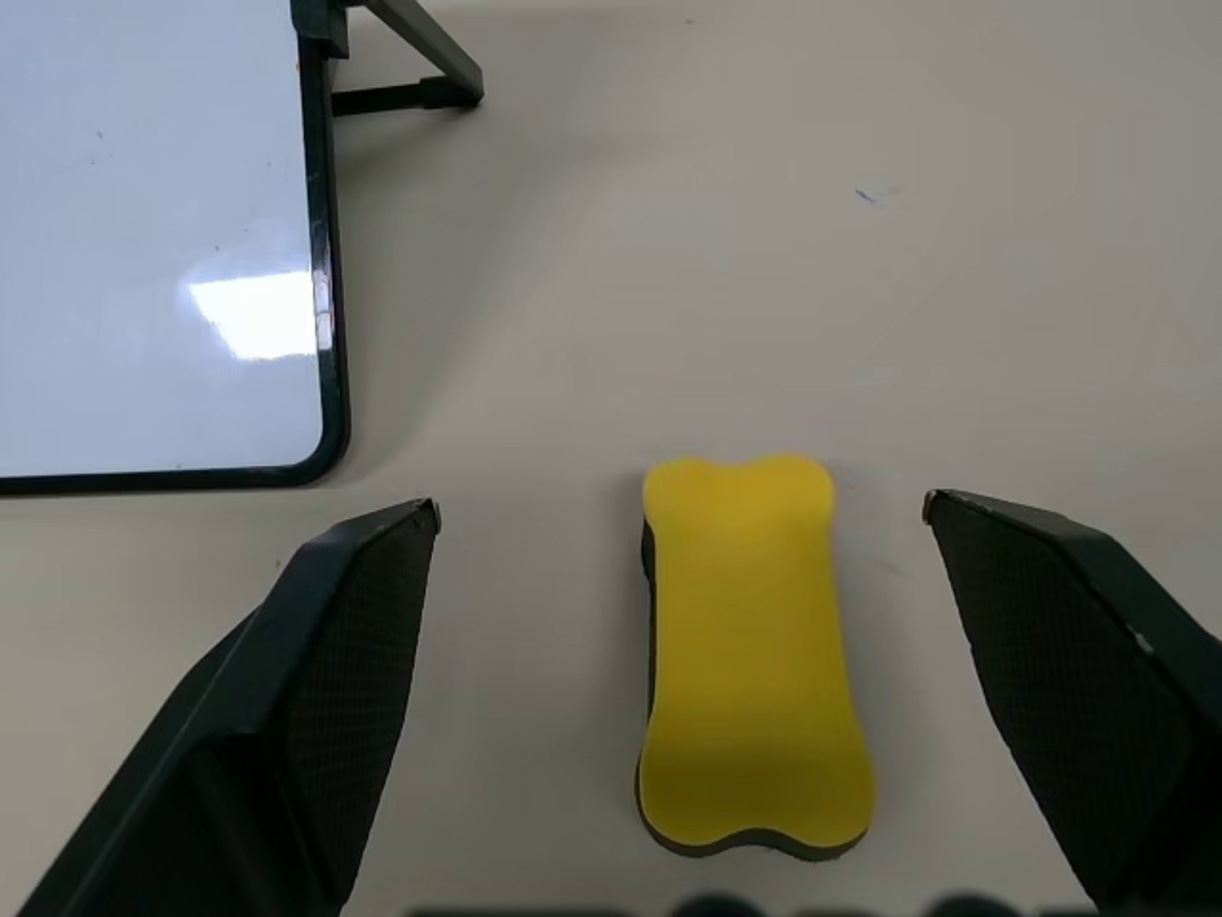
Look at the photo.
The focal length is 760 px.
I'm curious how wide the yellow eraser is. (Unit: meters)
Answer:
0.032 m.
Before I go further, how long is the yellow eraser, in meters?
Answer:
0.068 m.
Depth estimate for the yellow eraser, please. (Unit: meters)
Answer:
0.127 m.
